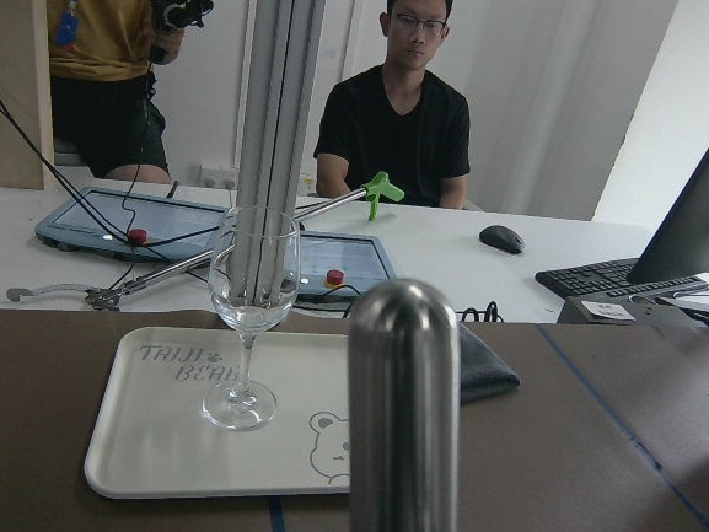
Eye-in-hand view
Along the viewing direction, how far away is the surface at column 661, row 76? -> 7.0 ft.
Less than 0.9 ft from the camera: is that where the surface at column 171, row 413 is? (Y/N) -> N.
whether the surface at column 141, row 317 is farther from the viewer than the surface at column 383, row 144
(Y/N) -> N.
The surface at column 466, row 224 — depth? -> 4.7 ft.
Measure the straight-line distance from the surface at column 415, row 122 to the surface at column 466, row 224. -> 1.5 ft.
